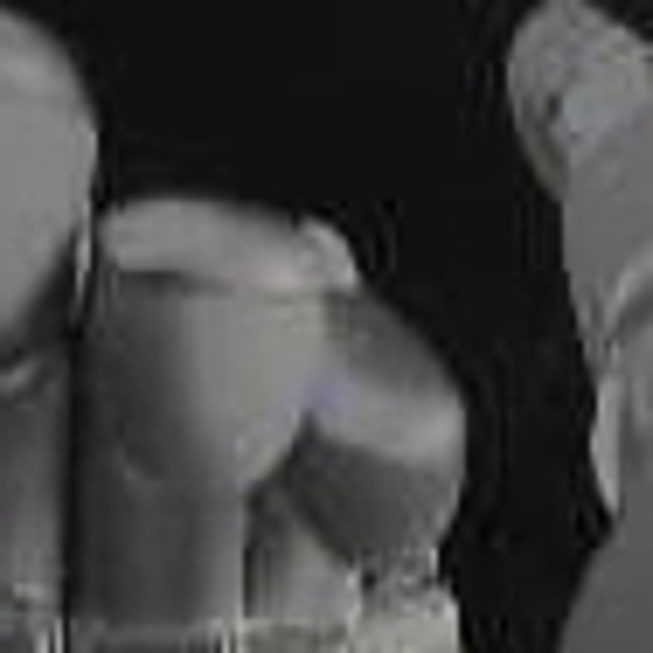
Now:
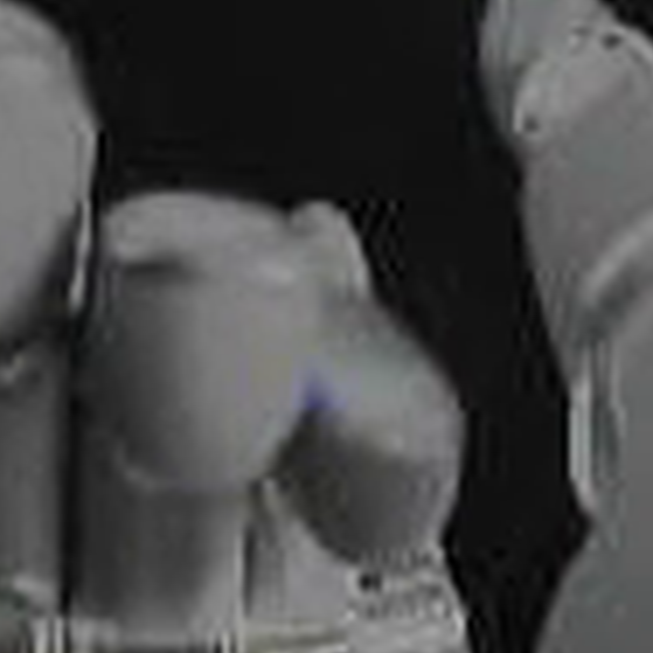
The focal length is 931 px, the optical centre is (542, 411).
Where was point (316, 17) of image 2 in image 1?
[155, 113]
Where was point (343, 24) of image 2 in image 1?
[185, 110]
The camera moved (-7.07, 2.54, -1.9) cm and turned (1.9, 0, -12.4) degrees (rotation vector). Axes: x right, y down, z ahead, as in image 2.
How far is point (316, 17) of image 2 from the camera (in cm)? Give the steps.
Same point in image 1: (155, 113)
Lens distortion: too large to triangulate
Estimated depth ≈ 64.7 cm
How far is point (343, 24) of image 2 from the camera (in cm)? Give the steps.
Same point in image 1: (185, 110)
Lens distortion: too large to triangulate
Estimated depth ≈ 66.0 cm
